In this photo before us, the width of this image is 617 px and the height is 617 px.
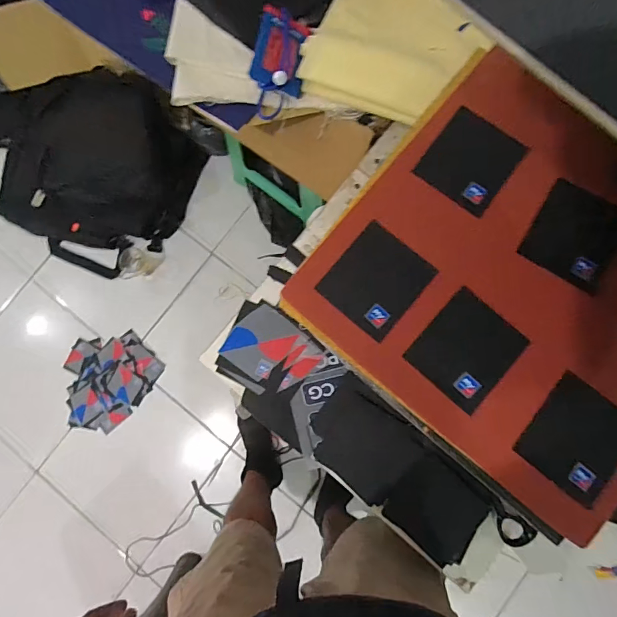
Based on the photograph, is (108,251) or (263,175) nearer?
(263,175)

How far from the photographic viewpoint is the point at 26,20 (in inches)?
43.22

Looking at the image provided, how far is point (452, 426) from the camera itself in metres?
0.429

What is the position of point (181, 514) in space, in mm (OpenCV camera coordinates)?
(-350, 565, 1158)

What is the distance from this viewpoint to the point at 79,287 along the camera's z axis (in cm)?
123.2

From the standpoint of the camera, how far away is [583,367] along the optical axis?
42.4cm

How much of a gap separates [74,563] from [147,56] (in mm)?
1529

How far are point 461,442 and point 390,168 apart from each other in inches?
11.77

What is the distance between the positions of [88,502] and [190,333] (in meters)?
0.541

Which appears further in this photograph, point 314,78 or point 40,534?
point 40,534

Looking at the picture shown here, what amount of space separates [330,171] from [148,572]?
1.141m

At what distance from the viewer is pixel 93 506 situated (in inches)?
46.19

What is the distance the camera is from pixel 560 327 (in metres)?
0.433

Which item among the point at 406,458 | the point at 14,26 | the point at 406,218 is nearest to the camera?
the point at 406,218

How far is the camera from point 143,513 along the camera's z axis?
3.842ft

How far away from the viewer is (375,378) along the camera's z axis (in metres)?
0.439

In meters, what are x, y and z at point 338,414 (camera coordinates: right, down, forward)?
(0.041, 0.143, 0.573)

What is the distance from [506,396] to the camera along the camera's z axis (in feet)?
1.411

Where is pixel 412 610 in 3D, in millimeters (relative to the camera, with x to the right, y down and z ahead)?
(109, 319, 450)

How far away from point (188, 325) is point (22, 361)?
47.9cm

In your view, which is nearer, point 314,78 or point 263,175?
point 314,78

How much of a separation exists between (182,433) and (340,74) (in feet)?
3.309

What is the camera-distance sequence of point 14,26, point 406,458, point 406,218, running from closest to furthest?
point 406,218, point 406,458, point 14,26
